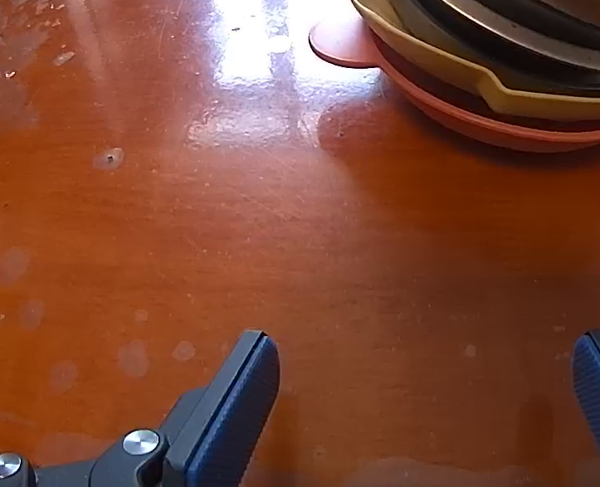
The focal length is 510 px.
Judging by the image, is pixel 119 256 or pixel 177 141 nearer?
pixel 119 256

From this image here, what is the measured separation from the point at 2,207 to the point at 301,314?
14.2 cm

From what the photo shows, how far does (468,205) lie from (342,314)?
0.06 metres

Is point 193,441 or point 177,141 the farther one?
point 177,141

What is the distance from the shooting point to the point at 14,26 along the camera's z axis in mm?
291

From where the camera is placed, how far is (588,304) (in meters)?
0.14

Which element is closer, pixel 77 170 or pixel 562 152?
pixel 562 152

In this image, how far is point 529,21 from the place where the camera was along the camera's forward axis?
0.437 ft

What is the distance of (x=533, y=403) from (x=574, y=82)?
0.10 meters

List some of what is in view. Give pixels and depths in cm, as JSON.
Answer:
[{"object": "round wooden table", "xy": [270, 206], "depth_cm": 17.7}, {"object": "yellow plate", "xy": [502, 90], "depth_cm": 14.2}, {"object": "orange plate", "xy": [519, 127], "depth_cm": 14.5}]

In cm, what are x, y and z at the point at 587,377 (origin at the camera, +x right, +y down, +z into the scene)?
(6.1, 3.1, 9.6)

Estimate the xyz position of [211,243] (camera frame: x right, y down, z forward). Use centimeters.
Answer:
(-3.0, 0.0, 17.2)

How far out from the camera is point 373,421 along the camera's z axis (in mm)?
132

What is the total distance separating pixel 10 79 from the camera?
9.90 inches

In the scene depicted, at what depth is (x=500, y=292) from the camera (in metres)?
0.15

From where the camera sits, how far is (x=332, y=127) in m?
0.20

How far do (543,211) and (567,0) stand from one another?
0.241 feet

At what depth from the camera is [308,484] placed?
0.13 meters
